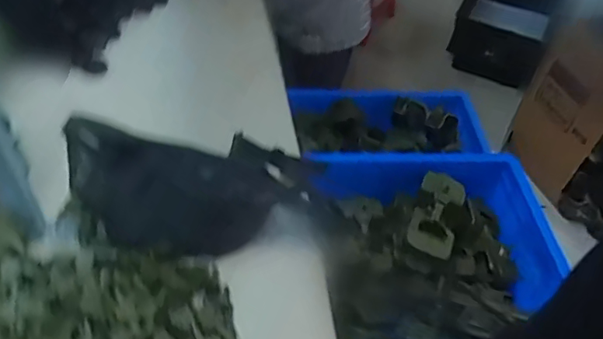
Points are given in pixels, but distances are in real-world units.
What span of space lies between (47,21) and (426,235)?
2.525 feet

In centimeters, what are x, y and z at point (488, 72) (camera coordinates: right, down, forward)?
(74.0, -38.3, 217.2)

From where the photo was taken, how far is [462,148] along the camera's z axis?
136.8 centimetres

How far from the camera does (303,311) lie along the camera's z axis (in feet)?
2.242

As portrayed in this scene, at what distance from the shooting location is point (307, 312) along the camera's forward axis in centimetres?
68.3

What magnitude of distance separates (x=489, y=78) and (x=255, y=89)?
1.400 meters

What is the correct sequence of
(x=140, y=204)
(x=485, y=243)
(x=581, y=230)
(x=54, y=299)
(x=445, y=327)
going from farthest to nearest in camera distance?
(x=581, y=230)
(x=485, y=243)
(x=445, y=327)
(x=140, y=204)
(x=54, y=299)

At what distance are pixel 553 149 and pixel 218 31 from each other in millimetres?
1100

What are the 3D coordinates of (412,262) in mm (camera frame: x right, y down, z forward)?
(182, 152, 900)

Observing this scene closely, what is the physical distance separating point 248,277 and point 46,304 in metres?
0.228

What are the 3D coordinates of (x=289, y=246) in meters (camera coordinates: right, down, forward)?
(-0.016, 0.103, 0.740)

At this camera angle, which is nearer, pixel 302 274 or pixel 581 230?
pixel 302 274

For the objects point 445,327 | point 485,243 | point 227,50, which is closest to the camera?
point 445,327

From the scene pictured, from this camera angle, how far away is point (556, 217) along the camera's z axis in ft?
5.373

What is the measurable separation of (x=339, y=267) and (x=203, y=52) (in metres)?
0.492

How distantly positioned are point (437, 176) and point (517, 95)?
1397mm

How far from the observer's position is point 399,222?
100.3 cm

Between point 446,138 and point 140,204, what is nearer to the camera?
point 140,204

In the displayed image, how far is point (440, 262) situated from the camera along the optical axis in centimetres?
91.7

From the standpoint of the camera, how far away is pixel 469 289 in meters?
0.894

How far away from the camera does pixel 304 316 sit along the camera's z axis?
0.679m

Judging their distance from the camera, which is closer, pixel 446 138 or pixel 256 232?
pixel 256 232

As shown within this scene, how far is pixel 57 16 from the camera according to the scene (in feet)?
3.246
